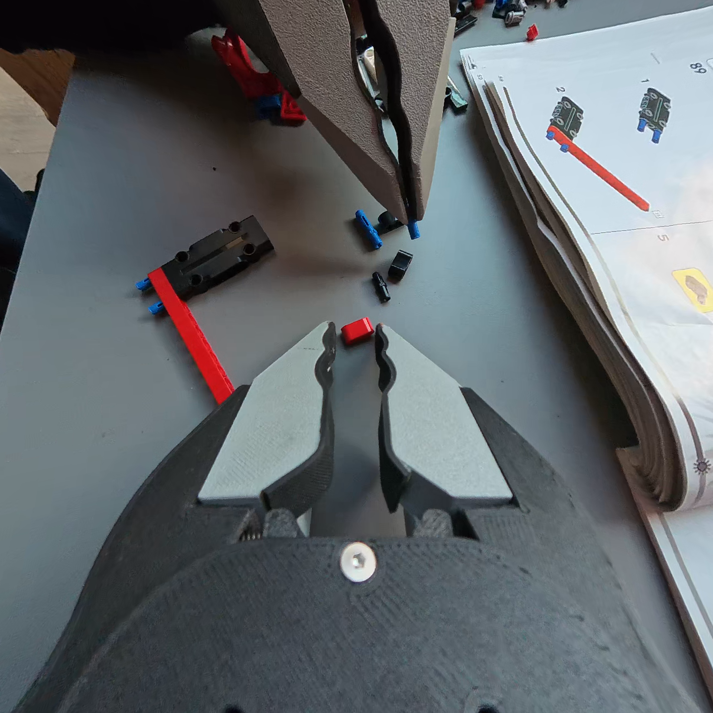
[request] Does the gap between the lens and pixel <437, 315> exceed 0.2 m?
A. Yes B. No
[reply] B
[request] Where along the depth axis is pixel <356, 243>, counting from the camera?
A. 0.17 m B. 0.09 m
[reply] A
[request] Camera-wise, pixel <235, 371> or pixel <498, 6>, which is closer?
A. pixel <498, 6> B. pixel <235, 371>
[reply] B
[request] depth check: pixel <105, 113> vs pixel <559, 354>, which is farther
A. pixel <105, 113> B. pixel <559, 354>
[reply] A
[request] Depth reading at pixel <442, 3>?
A. 0.10 m B. 0.21 m C. 0.44 m
[reply] A
